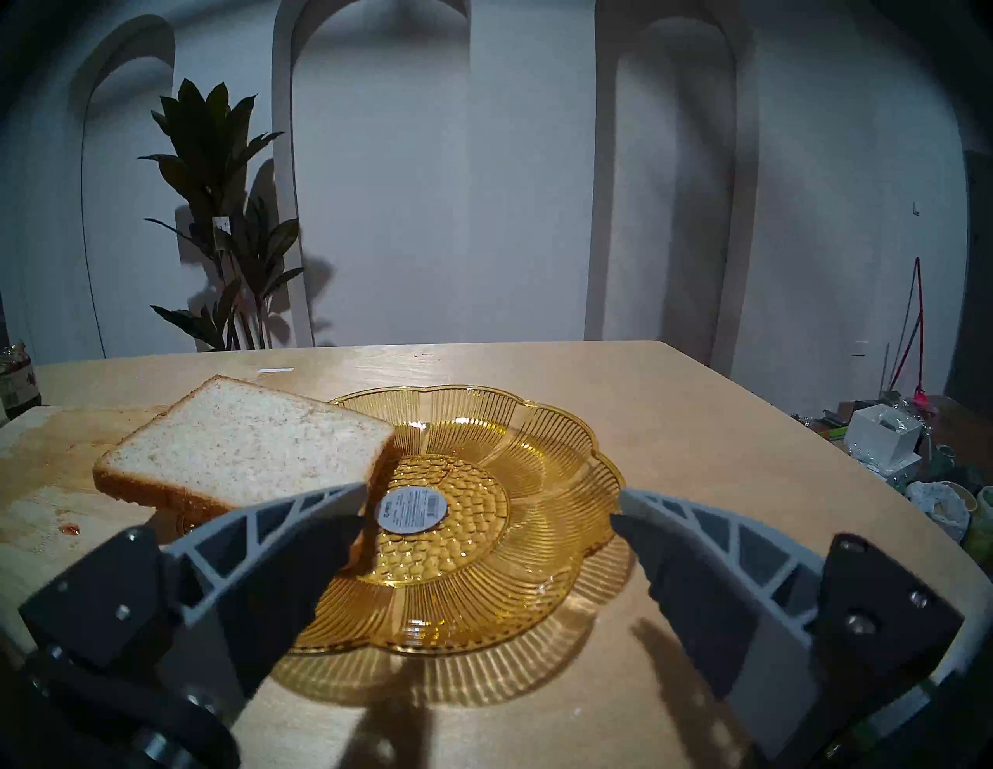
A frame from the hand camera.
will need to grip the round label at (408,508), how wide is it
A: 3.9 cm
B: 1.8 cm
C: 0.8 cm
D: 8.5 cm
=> A
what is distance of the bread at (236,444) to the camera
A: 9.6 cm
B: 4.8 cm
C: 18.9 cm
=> C
